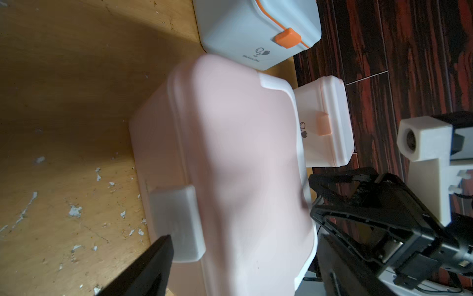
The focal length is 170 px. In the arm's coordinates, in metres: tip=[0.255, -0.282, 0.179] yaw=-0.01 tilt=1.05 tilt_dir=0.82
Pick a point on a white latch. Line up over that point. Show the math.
White latch: pixel (176, 223)
Spot straight below the gripper: (217, 237)
Offset right in the picture: about -0.017 m
Offset up in the picture: about 0.008 m
Picture right, in the arm's axes = (cos(yaw), sin(yaw)) = (cos(-0.01), sin(-0.01)) = (1.000, -0.010)
Picture up, in the arm's axes = (-sin(yaw), cos(yaw)) = (0.010, 1.000)
Move = offset right * picture right + offset up * picture up = -0.017 * (1.000, -0.010) + 0.008 * (0.010, 1.000) = (-0.017, 0.008) m
Target = tip + move = (0.255, -0.282) + (-0.017, 0.008) = (0.238, -0.274) m
Distance to move = sqrt((-0.017)^2 + 0.008^2) = 0.019 m
Lined up before moving (within 0.02 m)? 0.019 < 0.02, so yes
